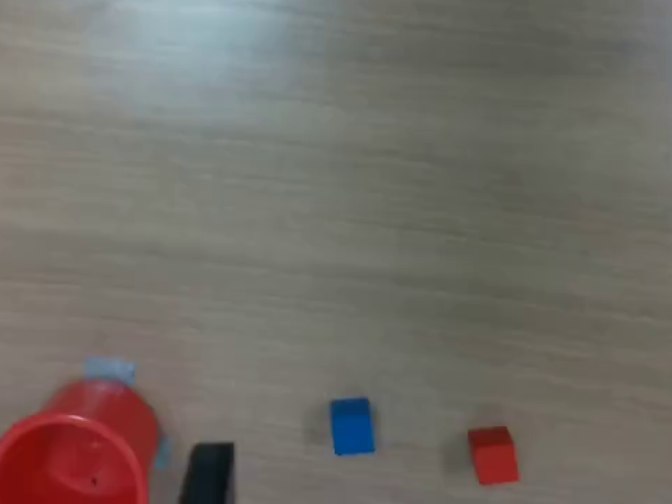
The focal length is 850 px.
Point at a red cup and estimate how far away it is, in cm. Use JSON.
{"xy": [84, 451], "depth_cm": 55.8}
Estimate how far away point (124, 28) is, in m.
0.52
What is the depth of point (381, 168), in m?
0.53
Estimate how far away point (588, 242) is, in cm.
53.1
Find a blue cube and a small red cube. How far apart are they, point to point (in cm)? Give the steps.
Blue cube: pixel (351, 417), depth ≈ 52.9 cm
Small red cube: pixel (493, 456), depth ≈ 52.8 cm
Offset in the image plane ≈ 9.0 cm
Depth offset = 52.9 − 52.8 = 0.1 cm
Distance = √(offset in the image plane² + depth offset²) = √(9.0² + 0.1²) = 9.0 cm
